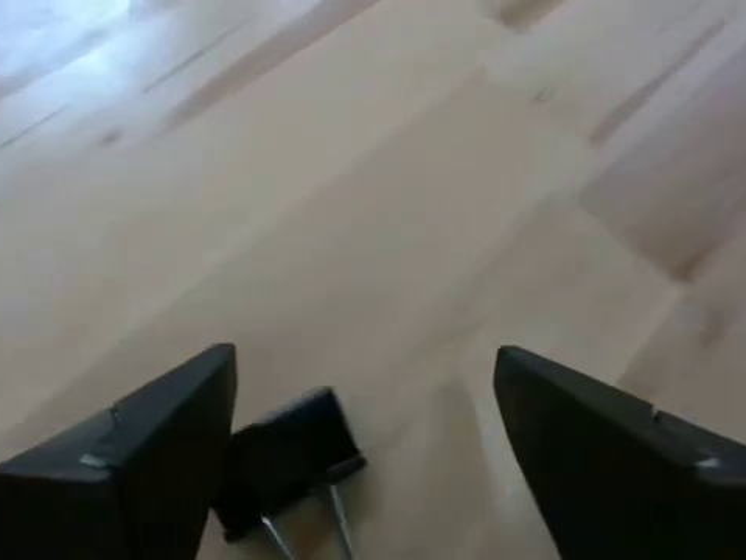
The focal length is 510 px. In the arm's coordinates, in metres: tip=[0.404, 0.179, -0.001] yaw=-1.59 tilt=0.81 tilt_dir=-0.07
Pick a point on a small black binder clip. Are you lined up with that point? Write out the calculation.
Small black binder clip: at (288, 458)
Where the gripper would land if it went straight down: (370, 384)
Error right in the picture ≈ -0.019 m
Error up in the picture ≈ -0.016 m
Picture right, in the arm's axes = (cos(yaw), sin(yaw)) = (cos(-1.59), sin(-1.59)) = (-0.019, -1.000)
Picture up, in the arm's axes = (-sin(yaw), cos(yaw)) = (1.000, -0.019)
Move = error right · picture right + error up · picture up = -0.019 · (-0.019, -1.000) + (-0.016) · (1.000, -0.019) = (-0.016, 0.019) m
Target = tip + move = (0.404, 0.179) + (-0.016, 0.019) = (0.388, 0.198) m
Length of the move = √((-0.016)² + 0.019²) = 0.025 m
Lined up (within 0.02 m)? 0.025 ≥ 0.02, so no
